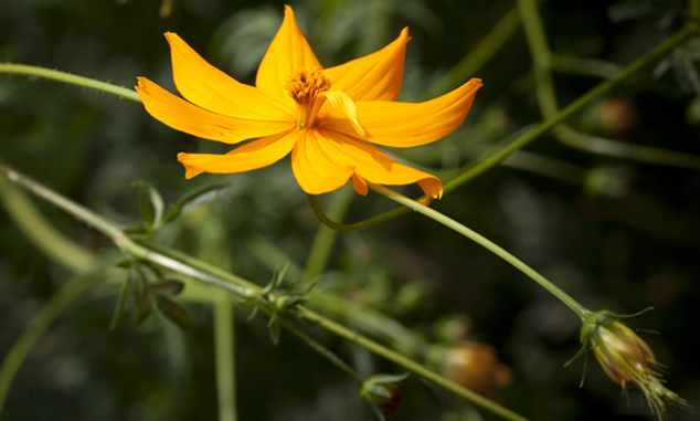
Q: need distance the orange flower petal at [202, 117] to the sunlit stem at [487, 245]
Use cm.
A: That's roughly 5.2 centimeters.
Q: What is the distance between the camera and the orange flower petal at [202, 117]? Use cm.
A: 10.0 centimeters.
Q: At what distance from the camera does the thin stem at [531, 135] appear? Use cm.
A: Its depth is about 11.4 centimeters.
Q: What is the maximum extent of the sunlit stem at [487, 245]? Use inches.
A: It comes to about 1.6 inches.
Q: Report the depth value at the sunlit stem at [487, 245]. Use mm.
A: Its depth is about 96 millimeters.
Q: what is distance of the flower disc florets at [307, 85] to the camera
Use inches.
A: 4.3 inches, roughly.
